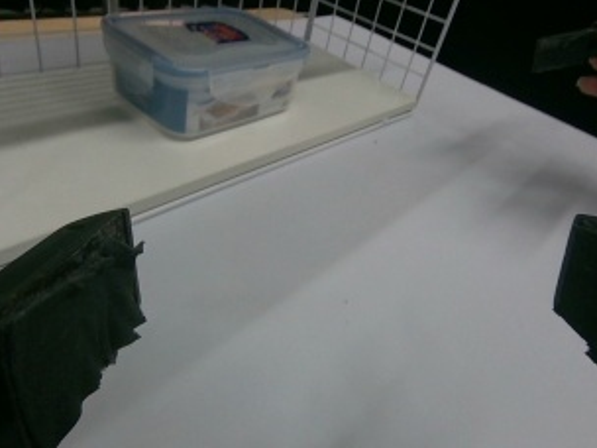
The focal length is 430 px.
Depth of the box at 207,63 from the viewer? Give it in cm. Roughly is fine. 25
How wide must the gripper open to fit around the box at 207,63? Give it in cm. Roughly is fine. 13
